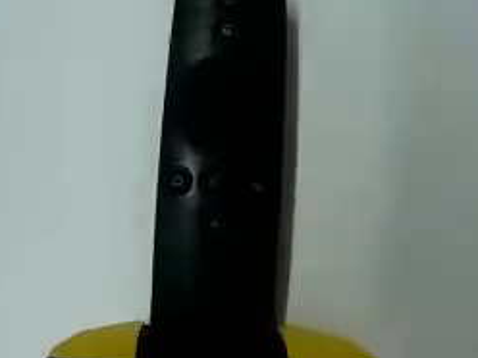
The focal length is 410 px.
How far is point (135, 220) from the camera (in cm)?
13.6
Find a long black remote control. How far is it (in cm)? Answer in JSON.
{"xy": [209, 339], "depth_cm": 10.4}
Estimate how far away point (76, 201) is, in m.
0.14
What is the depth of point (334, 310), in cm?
12.3
